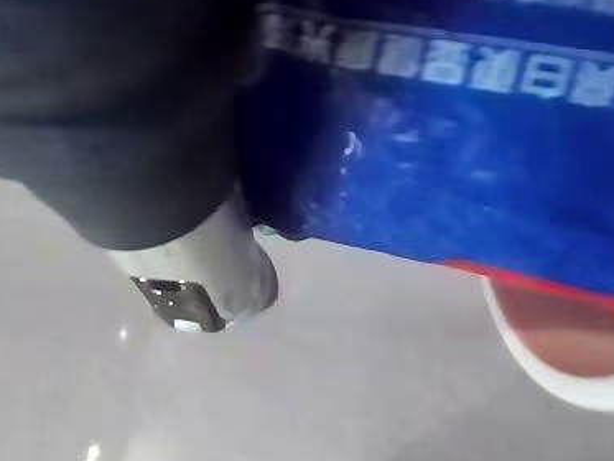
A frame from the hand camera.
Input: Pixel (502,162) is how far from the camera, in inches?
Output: Estimated at 3.4 inches.
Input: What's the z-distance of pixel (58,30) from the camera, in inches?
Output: Roughly 2.2 inches from the viewpoint.
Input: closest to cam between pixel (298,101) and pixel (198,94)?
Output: Pixel (198,94) is closer.
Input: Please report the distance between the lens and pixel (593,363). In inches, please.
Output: 4.2 inches or so.
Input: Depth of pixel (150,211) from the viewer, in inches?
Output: Its depth is about 3.4 inches.
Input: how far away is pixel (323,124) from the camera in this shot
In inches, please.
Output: The depth is 3.8 inches.
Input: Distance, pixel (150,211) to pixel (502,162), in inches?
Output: About 2.3 inches apart.
